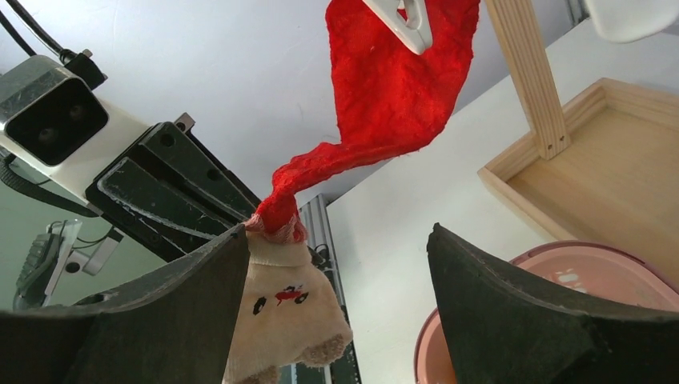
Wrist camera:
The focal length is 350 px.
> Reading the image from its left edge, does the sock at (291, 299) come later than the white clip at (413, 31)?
No.
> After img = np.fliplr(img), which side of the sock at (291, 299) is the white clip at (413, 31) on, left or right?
Left.
